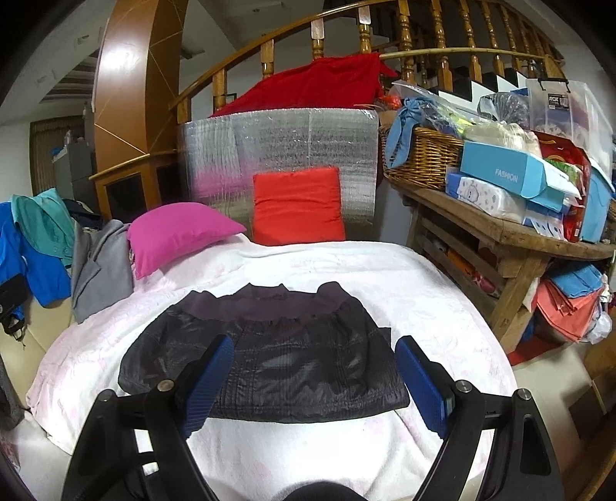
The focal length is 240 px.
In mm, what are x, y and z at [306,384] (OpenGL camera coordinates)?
(-8, -160, -310)

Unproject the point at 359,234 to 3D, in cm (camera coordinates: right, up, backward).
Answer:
(24.5, 19.0, -118.5)

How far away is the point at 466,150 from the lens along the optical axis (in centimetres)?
53.3

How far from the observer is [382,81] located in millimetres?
876

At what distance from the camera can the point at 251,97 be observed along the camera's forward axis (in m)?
0.84

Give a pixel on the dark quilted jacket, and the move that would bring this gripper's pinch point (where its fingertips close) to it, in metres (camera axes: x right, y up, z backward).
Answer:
(266, 358), offset (-0.072, -0.099, -0.215)

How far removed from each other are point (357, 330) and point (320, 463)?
9.28 inches

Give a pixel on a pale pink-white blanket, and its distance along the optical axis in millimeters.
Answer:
(293, 455), 260 millimeters

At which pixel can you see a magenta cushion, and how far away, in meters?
(177, 231), 0.626 meters

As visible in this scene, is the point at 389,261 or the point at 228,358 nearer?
the point at 228,358

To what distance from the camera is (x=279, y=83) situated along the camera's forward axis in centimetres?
81.4

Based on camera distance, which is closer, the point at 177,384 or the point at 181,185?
the point at 177,384

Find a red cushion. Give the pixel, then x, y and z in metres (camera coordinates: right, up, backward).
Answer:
(297, 208), at (-0.062, 0.259, -0.956)

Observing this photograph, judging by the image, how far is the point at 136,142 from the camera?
70.3 cm

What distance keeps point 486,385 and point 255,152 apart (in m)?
1.17

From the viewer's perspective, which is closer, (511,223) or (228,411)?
(228,411)

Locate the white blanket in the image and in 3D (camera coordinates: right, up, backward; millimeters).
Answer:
[385,278], at (211, -19, -657)

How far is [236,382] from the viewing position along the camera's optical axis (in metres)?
0.30

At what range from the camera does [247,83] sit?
311.3cm

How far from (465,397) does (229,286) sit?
64.7 cm

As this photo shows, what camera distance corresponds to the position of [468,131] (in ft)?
1.72

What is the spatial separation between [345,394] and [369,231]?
3.246 feet
